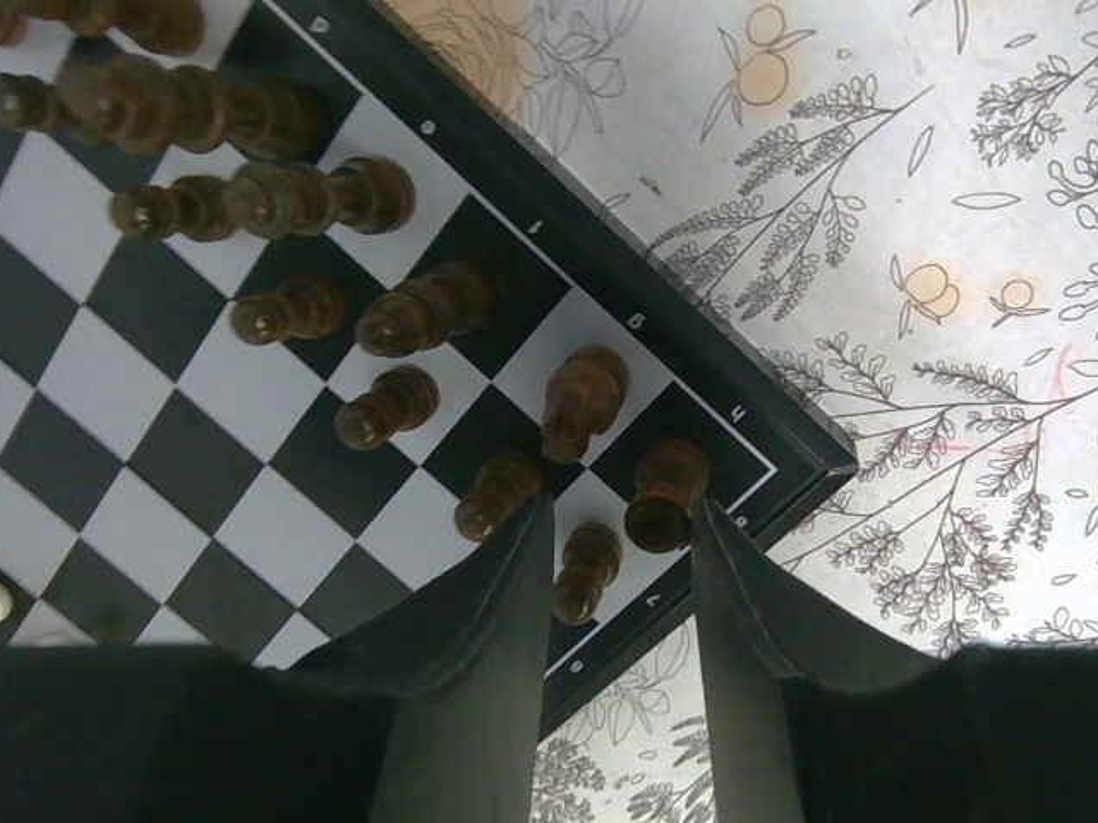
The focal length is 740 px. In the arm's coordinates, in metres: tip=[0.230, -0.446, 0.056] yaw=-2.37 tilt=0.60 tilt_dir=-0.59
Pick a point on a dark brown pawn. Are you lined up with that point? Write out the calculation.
Dark brown pawn: at (671, 475)
Going straight down, the gripper lands at: (627, 507)
Error right in the image ≈ 0.008 m
Error up in the image ≈ 0.001 m
Image right, in the arm's axes = (cos(yaw), sin(yaw)) = (cos(-2.37), sin(-2.37)) = (-0.717, -0.697)
Image up, in the arm's axes = (-sin(yaw), cos(yaw)) = (0.697, -0.717)
Move = error right · image right + error up · image up = 0.008 · (-0.717, -0.697) + 0.001 · (0.697, -0.717) = (-0.005, -0.006) m
Goal = tip + move = (0.230, -0.446) + (-0.005, -0.006) = (0.225, -0.452) m
Length of the move = √((-0.005)² + (-0.006)²) = 0.008 m
Lined up (within 0.02 m)? 0.008 < 0.02, so yes
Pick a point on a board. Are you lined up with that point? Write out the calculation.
Board: at (134, 479)
Going straight down, the gripper lands at: (627, 507)
Error right in the image ≈ -0.145 m
Error up in the image ≈ -0.015 m (measured parallel to the ground, though from here the point appears above the landing spot)
Image right, in the arm's axes = (cos(yaw), sin(yaw)) = (cos(-2.37), sin(-2.37)) = (-0.717, -0.697)
Image up, in the arm's axes = (-sin(yaw), cos(yaw)) = (0.697, -0.717)
Move = error right · image right + error up · image up = -0.145 · (-0.717, -0.697) + (-0.015) · (0.697, -0.717) = (0.094, 0.112) m
Goal = tip + move = (0.230, -0.446) + (0.094, 0.112) = (0.324, -0.334) m
Length of the move = √(0.094² + 0.112²) = 0.146 m
Lined up (within 0.02 m)? 0.146 ≥ 0.02, so no
